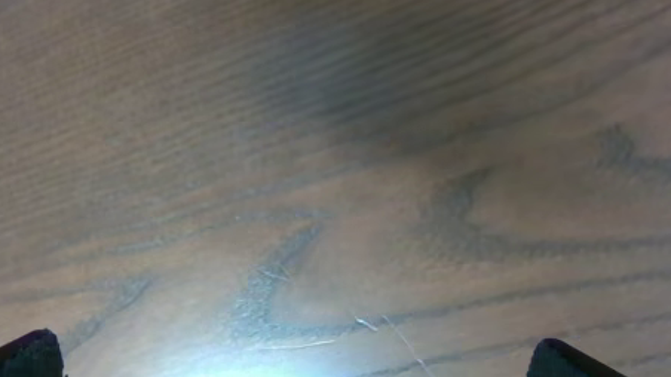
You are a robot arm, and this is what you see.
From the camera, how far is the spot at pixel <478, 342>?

21.2 centimetres

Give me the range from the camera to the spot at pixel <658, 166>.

21.3 centimetres

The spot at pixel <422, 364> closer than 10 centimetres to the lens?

no

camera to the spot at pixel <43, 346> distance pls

8.4 centimetres

